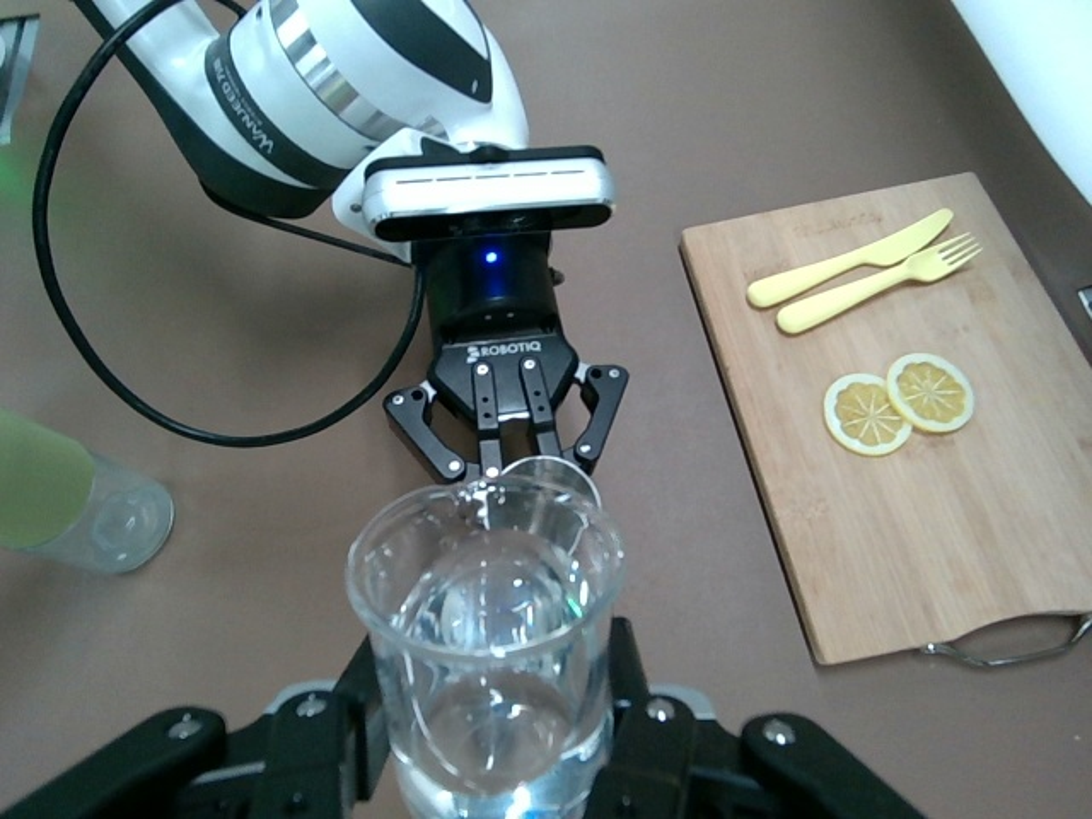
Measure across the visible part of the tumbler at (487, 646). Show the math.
Real size: about 4.7 cm
Endpoints: (372, 646), (608, 646)
Size in pixels = 608 - 372 = 236 px
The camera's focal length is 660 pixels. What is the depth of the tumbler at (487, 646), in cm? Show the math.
Depth = focal length * real size / size in pixels = 660 * 4.7 / 236 = 13.1 cm
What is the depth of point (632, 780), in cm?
9.1
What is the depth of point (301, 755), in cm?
10.1
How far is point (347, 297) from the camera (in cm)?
54.2
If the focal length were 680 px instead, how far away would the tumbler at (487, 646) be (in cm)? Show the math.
Depth = focal length * real size / size in pixels = 680 * 4.7 / 236 = 13.5 cm
